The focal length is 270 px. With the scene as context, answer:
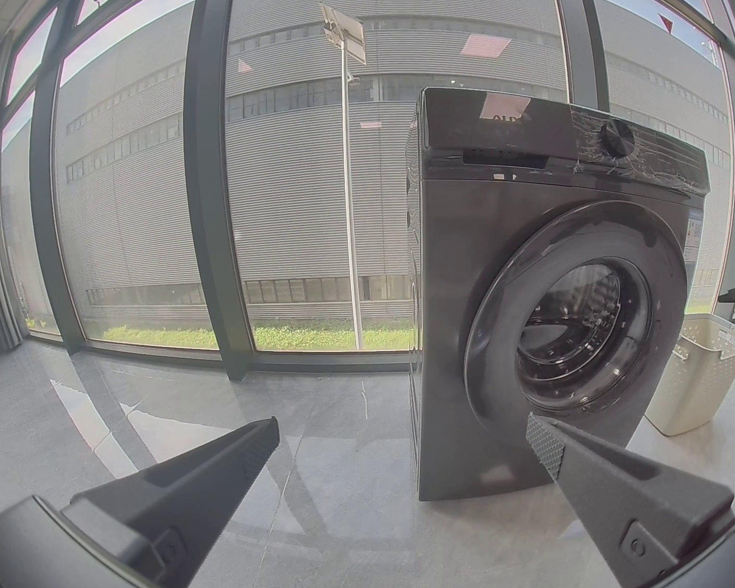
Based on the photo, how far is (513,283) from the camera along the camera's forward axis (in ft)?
1.081

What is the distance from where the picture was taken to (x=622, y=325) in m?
0.396

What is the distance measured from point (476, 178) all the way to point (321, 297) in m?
0.873

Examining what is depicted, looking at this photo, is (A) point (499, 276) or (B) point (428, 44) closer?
(A) point (499, 276)

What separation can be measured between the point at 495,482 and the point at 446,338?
17.17 inches

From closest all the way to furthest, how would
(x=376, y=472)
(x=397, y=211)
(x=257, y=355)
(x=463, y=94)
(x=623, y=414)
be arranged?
(x=463, y=94) < (x=623, y=414) < (x=376, y=472) < (x=397, y=211) < (x=257, y=355)

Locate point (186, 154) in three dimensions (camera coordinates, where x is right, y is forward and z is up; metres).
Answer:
(-0.660, 0.797, 0.490)

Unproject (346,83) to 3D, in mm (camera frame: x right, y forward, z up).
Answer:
(-92, 801, 752)

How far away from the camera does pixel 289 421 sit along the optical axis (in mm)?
868

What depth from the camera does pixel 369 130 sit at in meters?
0.855

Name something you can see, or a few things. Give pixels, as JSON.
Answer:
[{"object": "machine", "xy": [562, 304]}, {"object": "basket", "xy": [695, 371]}]

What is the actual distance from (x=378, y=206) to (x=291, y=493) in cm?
94.6

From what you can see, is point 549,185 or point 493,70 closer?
point 549,185

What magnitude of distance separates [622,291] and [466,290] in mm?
345

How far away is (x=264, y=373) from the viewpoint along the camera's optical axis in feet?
3.767

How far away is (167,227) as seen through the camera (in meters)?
1.036

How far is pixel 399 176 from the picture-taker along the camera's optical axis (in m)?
0.902

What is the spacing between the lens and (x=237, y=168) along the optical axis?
949mm
